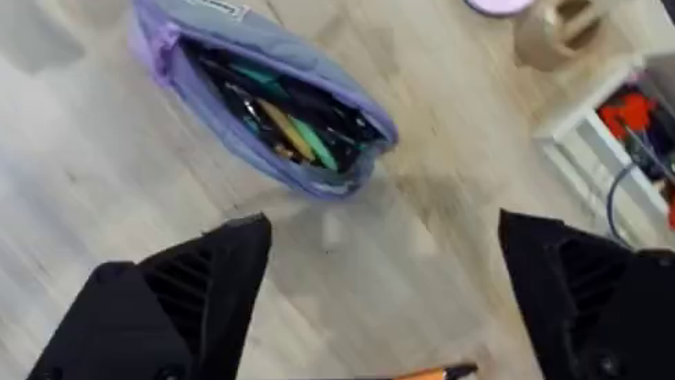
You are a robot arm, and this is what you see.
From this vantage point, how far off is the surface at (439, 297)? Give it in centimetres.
It's 46 cm away.
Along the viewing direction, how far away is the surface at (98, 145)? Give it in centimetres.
It's roughly 43 cm from the lens.
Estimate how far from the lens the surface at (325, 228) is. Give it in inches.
Depth: 18 in.
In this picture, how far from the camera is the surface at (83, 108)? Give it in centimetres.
Its depth is about 43 cm.
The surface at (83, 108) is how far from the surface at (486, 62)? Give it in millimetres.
Best guess: 344 mm.
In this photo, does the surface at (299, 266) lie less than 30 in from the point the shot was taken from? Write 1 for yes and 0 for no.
1
